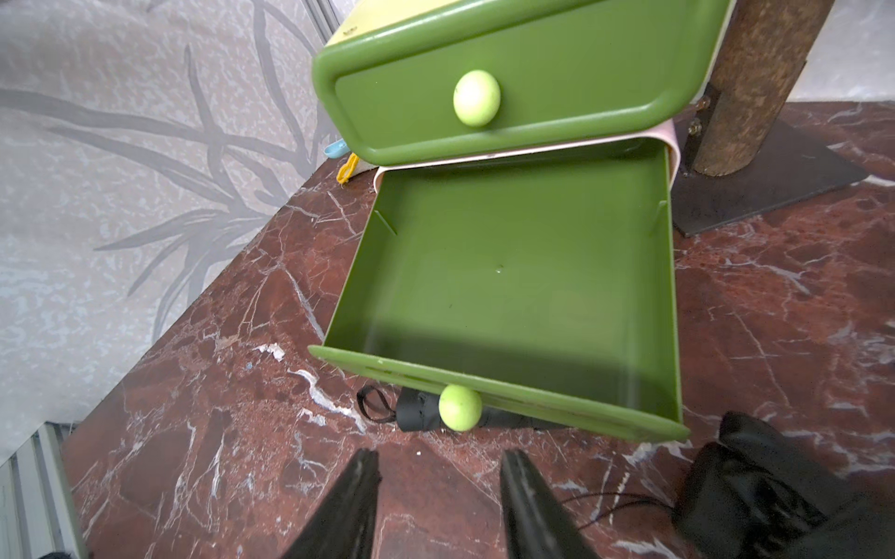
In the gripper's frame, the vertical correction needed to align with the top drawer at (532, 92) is 9.7 centimeters up.
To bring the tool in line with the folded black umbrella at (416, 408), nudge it left.
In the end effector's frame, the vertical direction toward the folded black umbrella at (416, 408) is down.
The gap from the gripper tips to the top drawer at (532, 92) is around 16.2 centimeters.
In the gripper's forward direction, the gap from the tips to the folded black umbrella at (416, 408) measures 10.9 centimeters.
